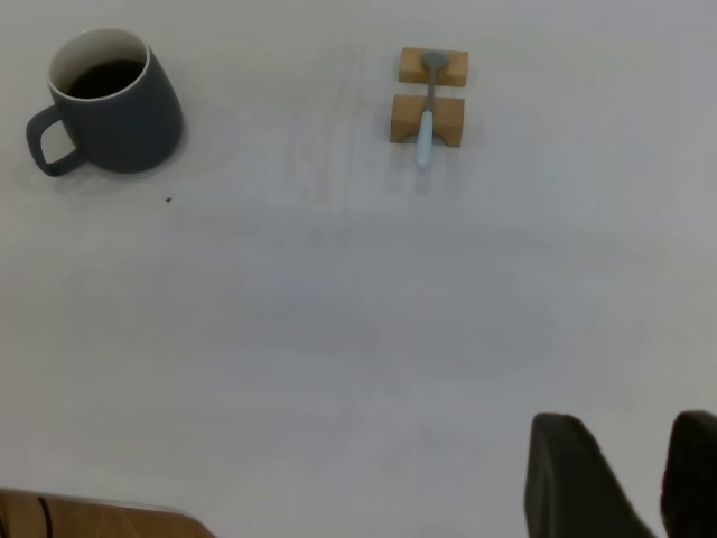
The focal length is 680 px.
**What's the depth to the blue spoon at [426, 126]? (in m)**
Around 0.558 m.

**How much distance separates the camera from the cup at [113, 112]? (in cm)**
Estimated at 51.5 cm.

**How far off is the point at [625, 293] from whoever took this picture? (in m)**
That's 0.514 m.

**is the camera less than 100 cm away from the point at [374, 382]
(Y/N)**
Y

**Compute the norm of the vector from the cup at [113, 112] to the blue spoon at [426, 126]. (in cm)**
It comes to 24.3 cm.

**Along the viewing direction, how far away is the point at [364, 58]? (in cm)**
The depth is 62.9 cm.

